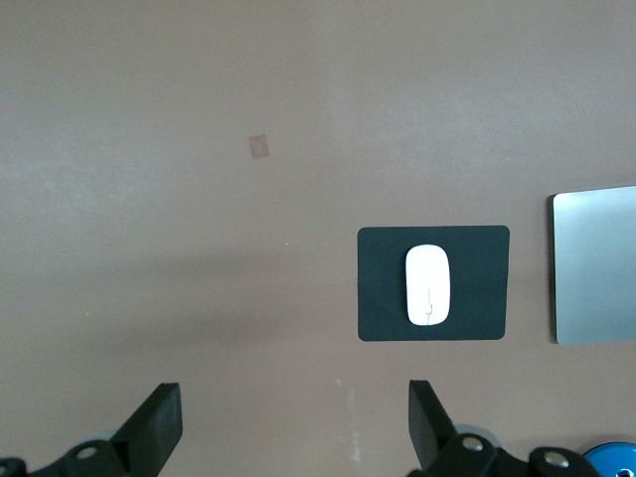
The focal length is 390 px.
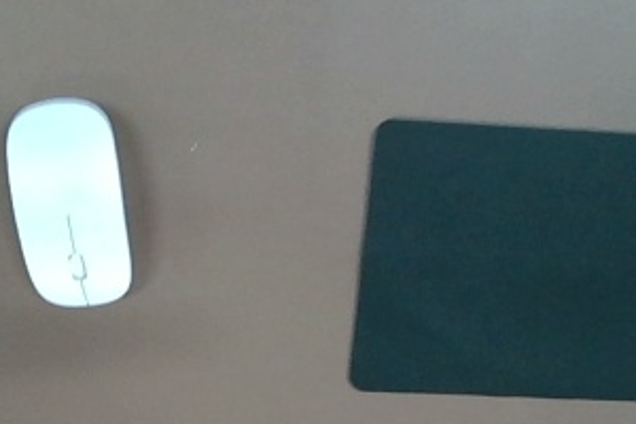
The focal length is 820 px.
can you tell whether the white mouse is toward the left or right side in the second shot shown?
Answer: left
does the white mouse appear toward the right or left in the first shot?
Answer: right
